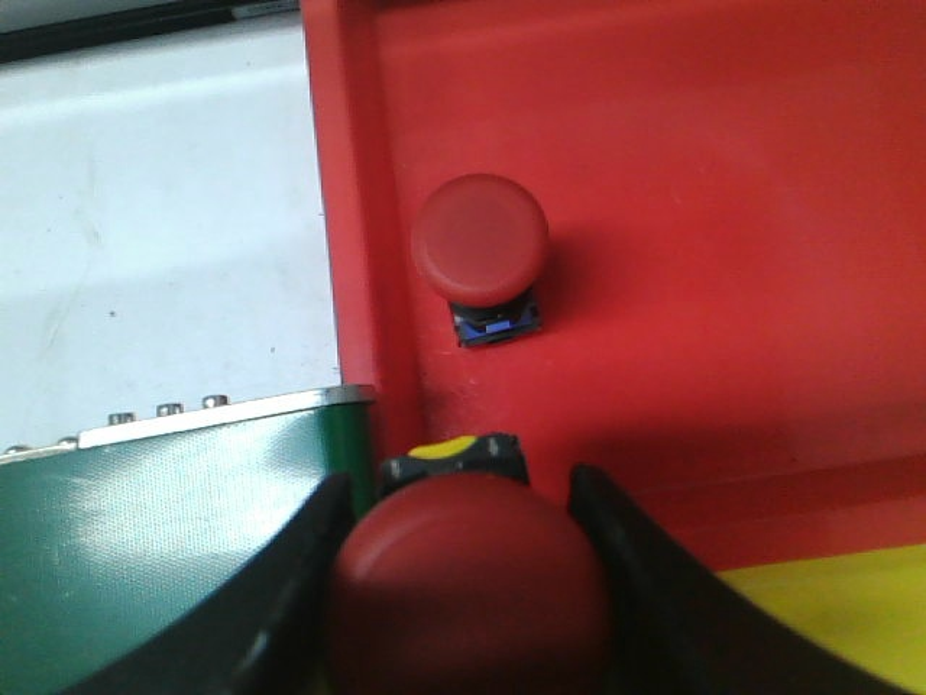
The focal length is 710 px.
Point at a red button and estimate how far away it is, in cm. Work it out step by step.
Pixel: (481, 232)
Endpoints: (417, 219), (542, 261)
Span in the image = √((542 − 417)² + (261 − 219)²) = 132 px
Physical span ≈ 3.7 cm
Depth = focal length × physical span ÷ span in the image = 710 × 3.7 ÷ 132 = 19.9 cm
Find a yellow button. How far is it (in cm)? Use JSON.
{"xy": [452, 448], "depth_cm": 10.9}
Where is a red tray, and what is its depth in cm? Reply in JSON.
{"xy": [718, 152], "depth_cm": 27.8}
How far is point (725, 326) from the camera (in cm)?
26.3
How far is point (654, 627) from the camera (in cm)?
7.3
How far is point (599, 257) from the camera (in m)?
0.273
